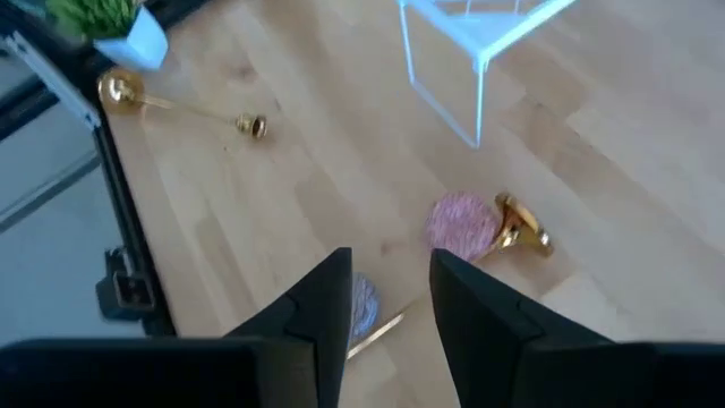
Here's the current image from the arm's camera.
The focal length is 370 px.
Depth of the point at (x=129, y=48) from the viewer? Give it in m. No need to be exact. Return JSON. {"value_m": 0.53}
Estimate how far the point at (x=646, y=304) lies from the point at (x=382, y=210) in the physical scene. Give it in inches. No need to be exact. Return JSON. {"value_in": 10}
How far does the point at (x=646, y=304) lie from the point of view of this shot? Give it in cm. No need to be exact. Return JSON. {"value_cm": 31}
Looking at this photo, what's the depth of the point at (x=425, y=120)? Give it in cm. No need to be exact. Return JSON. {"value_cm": 42}
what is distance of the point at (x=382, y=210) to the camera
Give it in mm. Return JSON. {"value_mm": 397}
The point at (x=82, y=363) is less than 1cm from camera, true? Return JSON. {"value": false}
